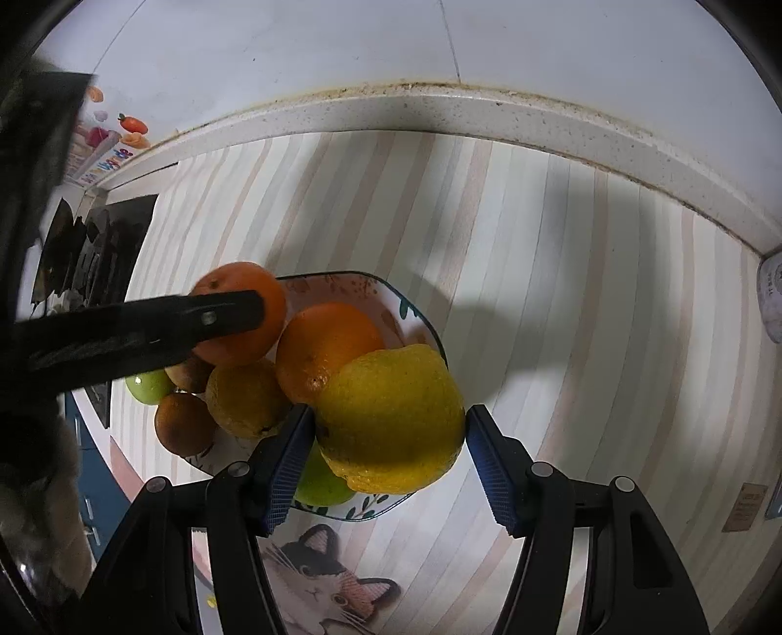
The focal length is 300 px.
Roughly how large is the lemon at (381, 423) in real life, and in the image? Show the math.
Actual size ≈ 5.4 cm
Edge pixels: (317, 434), (463, 410)
Size in pixels = √((463 − 317)² + (434 − 410)²) = 148 px
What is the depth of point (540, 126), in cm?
15.8
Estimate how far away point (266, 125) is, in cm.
24.2
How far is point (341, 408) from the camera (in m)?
0.10
